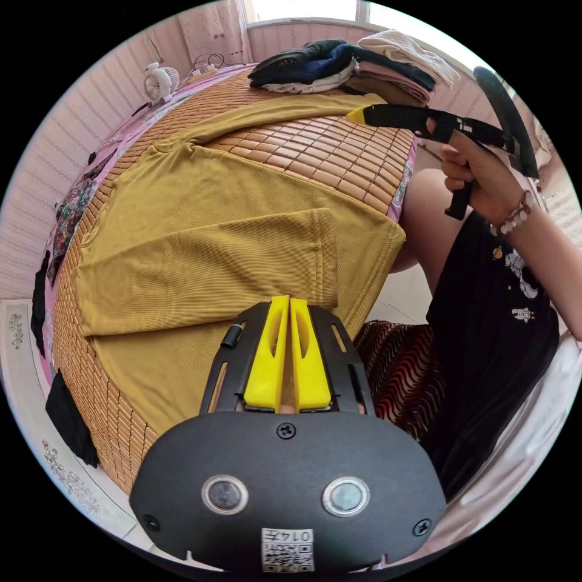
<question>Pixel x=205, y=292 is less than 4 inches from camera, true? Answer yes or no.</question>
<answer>no</answer>
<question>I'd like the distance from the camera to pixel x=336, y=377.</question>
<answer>about 2.7 inches</answer>
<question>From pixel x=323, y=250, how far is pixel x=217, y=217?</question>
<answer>about 5.0 inches</answer>
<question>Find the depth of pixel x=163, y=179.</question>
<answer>about 7.6 inches</answer>
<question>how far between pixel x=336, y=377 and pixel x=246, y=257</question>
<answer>about 5.3 inches</answer>
